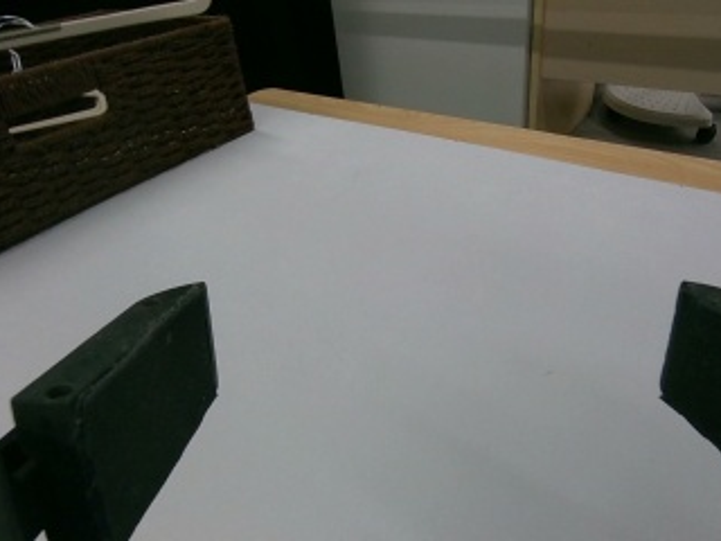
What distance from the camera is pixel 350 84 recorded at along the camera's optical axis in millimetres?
1853

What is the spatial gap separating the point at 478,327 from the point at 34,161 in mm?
384

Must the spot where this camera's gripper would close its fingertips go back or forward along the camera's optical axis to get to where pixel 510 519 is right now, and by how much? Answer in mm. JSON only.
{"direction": "forward", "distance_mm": 78}

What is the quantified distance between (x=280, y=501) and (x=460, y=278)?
168mm

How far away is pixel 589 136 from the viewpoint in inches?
67.64

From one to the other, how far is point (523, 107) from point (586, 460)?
1.448 meters

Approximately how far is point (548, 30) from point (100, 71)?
1272 millimetres

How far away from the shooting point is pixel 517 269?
0.308 m

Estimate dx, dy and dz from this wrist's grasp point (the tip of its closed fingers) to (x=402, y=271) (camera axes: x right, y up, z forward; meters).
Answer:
(0.012, 0.006, 0.213)

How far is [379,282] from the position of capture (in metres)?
0.318

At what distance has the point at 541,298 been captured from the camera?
0.284m

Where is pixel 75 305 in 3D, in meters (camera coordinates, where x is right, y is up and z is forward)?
(-0.196, -0.024, 0.350)

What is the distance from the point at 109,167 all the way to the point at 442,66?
1.334m

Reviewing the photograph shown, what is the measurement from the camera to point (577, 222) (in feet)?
1.104

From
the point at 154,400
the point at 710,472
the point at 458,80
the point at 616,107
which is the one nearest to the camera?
the point at 154,400

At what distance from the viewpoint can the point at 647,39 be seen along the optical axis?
1185mm

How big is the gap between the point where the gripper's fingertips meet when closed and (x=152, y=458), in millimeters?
64

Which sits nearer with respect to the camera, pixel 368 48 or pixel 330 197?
pixel 330 197

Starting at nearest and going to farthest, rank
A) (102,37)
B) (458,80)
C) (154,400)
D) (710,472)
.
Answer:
(154,400)
(710,472)
(102,37)
(458,80)

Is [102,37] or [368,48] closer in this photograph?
[102,37]

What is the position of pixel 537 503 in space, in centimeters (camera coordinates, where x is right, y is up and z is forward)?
(7.1, -9.4, 19.2)

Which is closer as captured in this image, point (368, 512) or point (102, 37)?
point (368, 512)

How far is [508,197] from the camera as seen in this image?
14.84 inches

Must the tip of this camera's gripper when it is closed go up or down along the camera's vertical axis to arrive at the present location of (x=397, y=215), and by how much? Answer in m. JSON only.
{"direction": "up", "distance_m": 0.049}

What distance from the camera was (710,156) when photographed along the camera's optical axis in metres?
1.498

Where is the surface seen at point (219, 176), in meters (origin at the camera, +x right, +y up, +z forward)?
(-0.135, 0.090, 0.483)

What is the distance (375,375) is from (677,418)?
14.3cm
